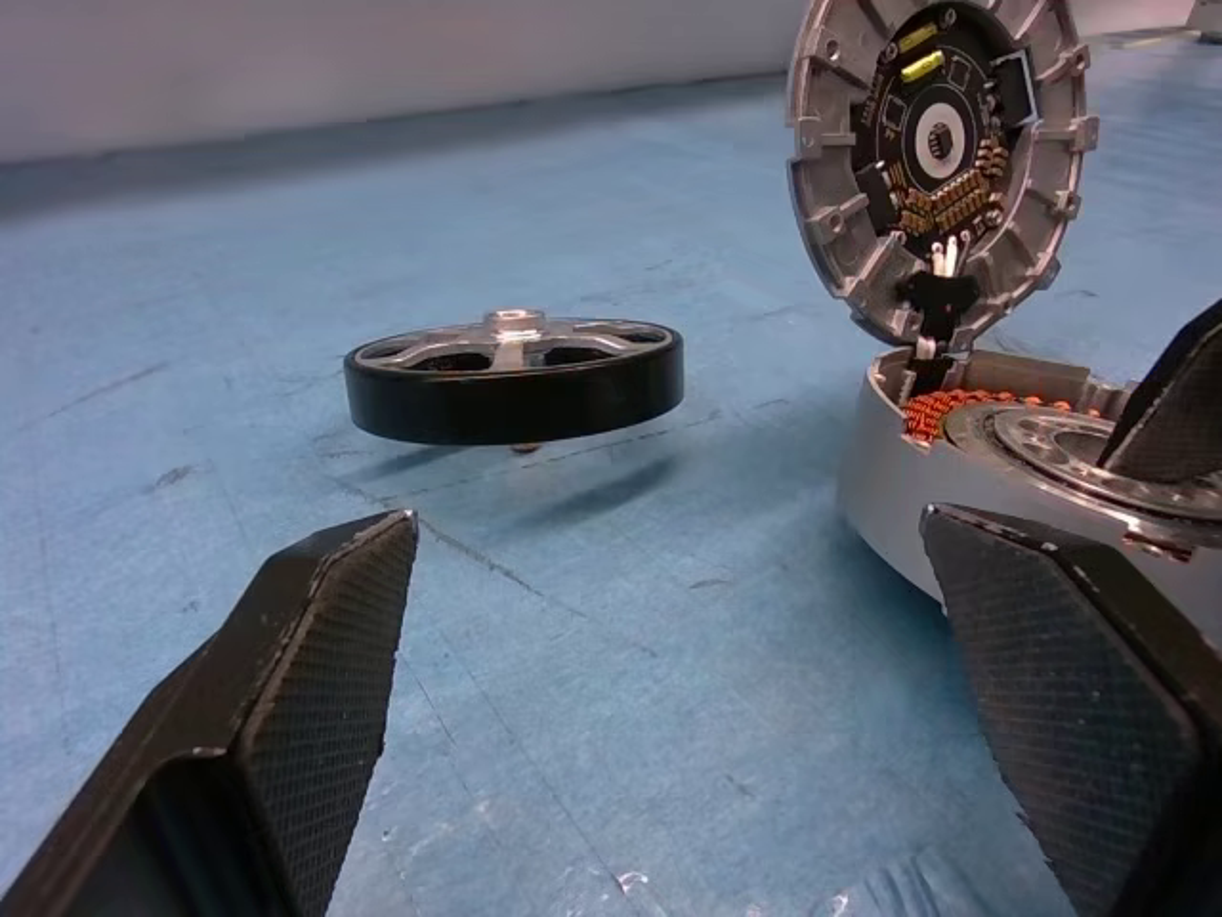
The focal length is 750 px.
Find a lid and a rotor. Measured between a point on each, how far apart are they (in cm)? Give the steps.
Lid: pixel (938, 142), depth ≈ 16.1 cm
Rotor: pixel (512, 381), depth ≈ 16.3 cm
Offset in the image plane ≈ 10.6 cm
Depth offset = 16.3 - 16.1 = 0.2 cm
Straight-line distance = √(offset in the image plane² + depth offset²) = √(10.6² + 0.2²) = 10.6 cm
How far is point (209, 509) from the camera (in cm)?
19.2
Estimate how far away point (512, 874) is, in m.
0.11
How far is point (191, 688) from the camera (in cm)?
6.5
